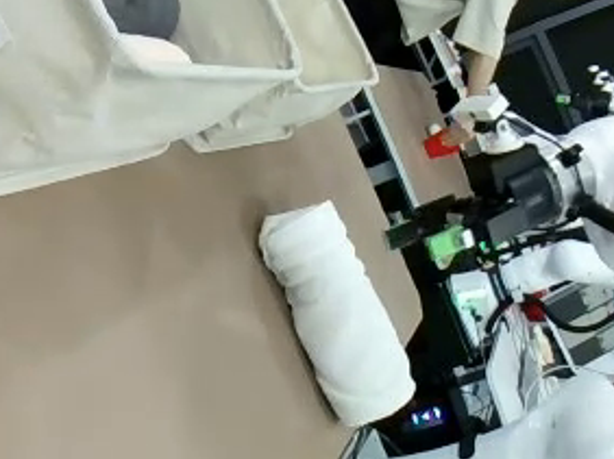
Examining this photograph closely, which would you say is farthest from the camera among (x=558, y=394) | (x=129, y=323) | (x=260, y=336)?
(x=558, y=394)

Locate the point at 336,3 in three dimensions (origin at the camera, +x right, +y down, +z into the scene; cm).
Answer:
(3.6, -26.2, 89.0)

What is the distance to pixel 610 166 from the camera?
80.5 cm

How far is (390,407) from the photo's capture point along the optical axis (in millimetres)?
720

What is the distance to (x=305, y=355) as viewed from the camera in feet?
2.417

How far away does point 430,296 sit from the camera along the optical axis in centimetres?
202.2

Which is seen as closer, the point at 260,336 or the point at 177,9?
the point at 177,9

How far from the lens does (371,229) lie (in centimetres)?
111.7

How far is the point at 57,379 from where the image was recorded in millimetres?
414

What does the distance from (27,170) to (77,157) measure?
3.2 centimetres

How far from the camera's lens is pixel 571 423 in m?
0.949

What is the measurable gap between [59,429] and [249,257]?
1.074 ft

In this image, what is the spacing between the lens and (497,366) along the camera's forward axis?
221.4 cm

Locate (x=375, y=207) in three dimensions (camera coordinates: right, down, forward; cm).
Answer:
(10.4, -3.4, 120.0)

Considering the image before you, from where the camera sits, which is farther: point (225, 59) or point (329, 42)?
point (329, 42)

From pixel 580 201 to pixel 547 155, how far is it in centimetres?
5.9

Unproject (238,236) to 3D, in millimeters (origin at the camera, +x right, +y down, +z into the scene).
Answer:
(-61, 5, 705)

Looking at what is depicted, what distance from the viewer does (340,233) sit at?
0.732 metres

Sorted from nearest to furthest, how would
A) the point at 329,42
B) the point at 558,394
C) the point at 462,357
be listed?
the point at 329,42 → the point at 558,394 → the point at 462,357

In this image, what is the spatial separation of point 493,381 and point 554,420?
116.6 centimetres

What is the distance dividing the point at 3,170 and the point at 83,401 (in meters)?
0.137

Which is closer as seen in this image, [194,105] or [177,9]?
[194,105]

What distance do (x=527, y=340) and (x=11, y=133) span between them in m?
2.393
